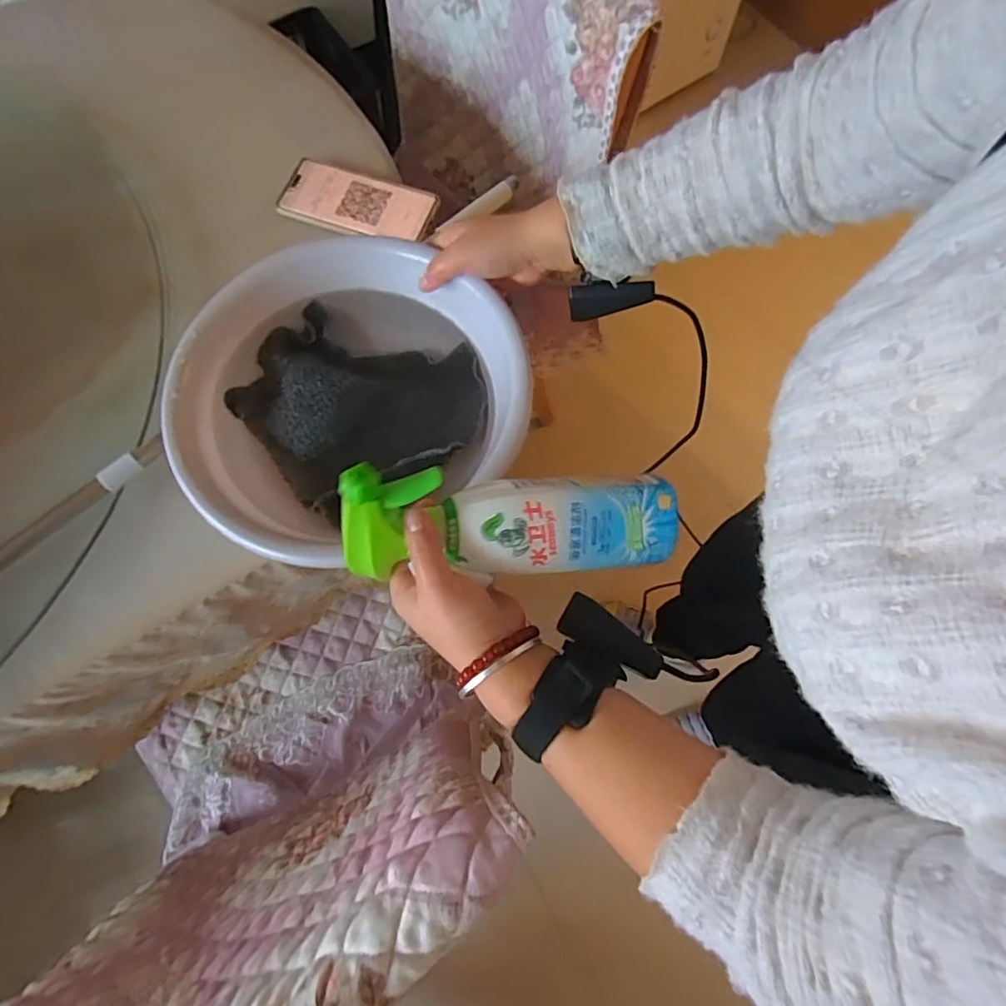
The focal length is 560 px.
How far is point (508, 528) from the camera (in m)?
0.341
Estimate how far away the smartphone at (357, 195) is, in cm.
61.6
